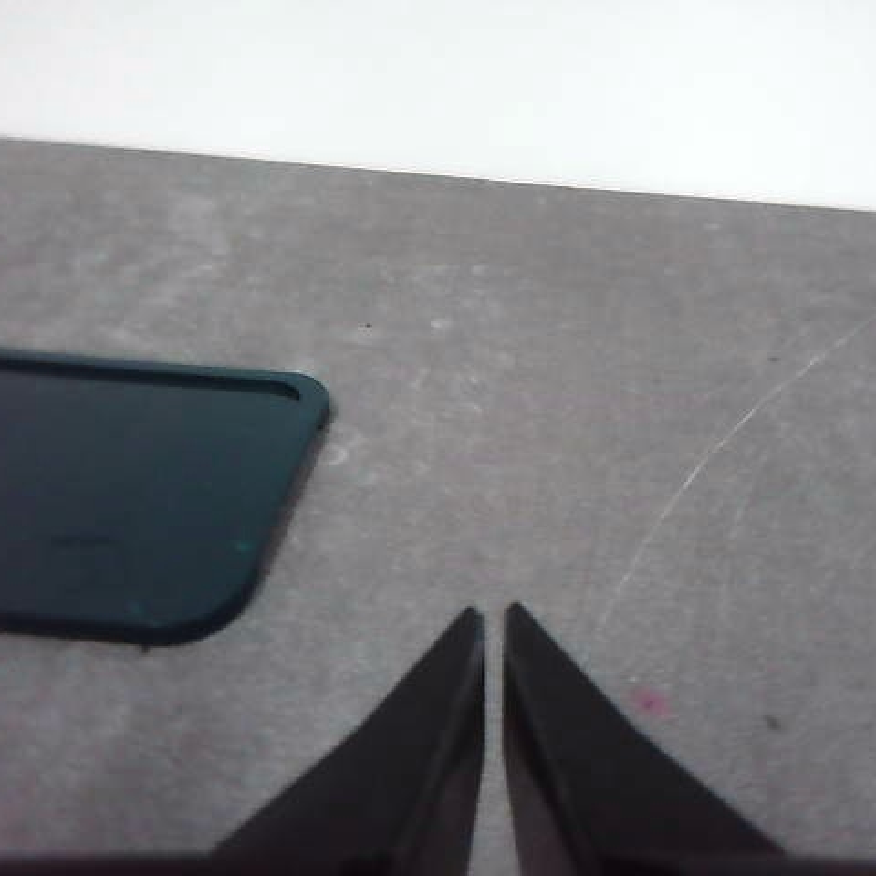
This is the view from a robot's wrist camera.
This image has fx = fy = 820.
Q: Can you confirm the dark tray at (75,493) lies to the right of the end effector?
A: No
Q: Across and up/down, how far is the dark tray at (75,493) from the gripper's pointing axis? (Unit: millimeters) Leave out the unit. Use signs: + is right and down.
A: (-158, 63)
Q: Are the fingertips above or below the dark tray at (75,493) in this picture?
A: Below
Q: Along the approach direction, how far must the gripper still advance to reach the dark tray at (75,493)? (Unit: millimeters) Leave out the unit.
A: 182
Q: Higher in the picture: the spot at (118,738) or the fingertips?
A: The fingertips
